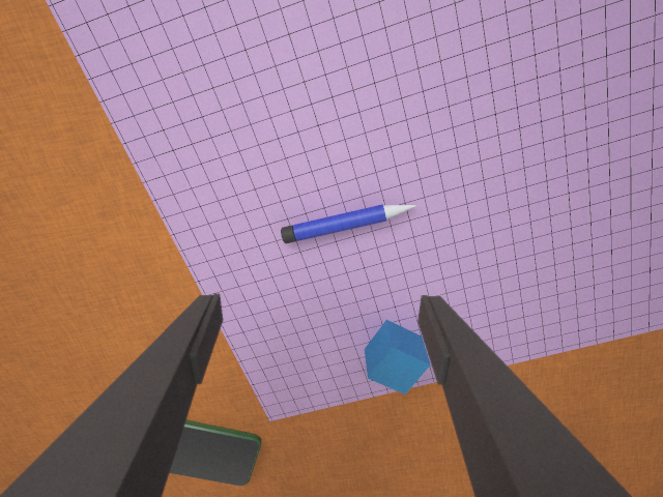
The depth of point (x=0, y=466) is 443 millimetres.
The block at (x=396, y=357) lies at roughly 333 millimetres from the camera.
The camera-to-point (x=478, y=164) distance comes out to 302 millimetres.
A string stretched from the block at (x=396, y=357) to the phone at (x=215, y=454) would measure 225 millimetres.
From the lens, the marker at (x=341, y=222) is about 308 millimetres away.
